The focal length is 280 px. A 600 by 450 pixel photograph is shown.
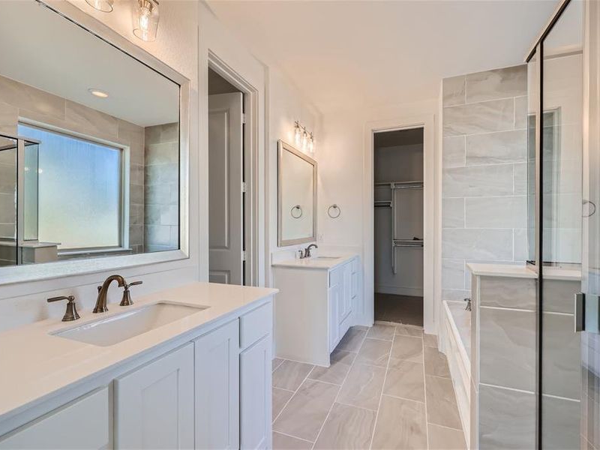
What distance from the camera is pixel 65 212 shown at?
3.90 ft

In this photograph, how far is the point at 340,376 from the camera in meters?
2.32

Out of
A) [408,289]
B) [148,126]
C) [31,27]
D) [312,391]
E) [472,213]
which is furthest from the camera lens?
[408,289]

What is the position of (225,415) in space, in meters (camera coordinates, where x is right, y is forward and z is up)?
(-0.30, 1.17, -0.77)

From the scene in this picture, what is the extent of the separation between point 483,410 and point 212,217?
2.29 metres

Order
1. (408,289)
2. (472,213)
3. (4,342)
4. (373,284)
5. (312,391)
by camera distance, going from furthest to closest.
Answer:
1. (408,289)
2. (373,284)
3. (472,213)
4. (312,391)
5. (4,342)

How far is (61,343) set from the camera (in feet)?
2.83

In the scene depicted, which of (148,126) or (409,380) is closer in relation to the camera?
(148,126)

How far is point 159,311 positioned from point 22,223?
0.59 metres

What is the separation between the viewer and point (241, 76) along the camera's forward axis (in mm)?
2243

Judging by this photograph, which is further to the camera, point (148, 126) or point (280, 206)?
point (280, 206)

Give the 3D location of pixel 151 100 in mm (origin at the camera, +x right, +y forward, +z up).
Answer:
(-769, 1529, 653)

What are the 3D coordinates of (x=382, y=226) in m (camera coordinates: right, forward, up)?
(1.44, 4.85, -0.03)

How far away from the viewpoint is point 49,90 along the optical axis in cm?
115

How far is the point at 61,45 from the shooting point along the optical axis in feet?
3.82

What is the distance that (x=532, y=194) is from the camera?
1254mm

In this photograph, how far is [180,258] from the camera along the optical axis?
1621 mm

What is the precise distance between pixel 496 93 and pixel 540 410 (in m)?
2.64

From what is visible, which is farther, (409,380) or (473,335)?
(409,380)

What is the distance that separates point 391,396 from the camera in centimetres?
202

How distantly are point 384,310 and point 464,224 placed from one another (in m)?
1.83

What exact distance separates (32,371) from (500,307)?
1.52m

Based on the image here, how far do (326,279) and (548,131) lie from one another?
1.79 metres
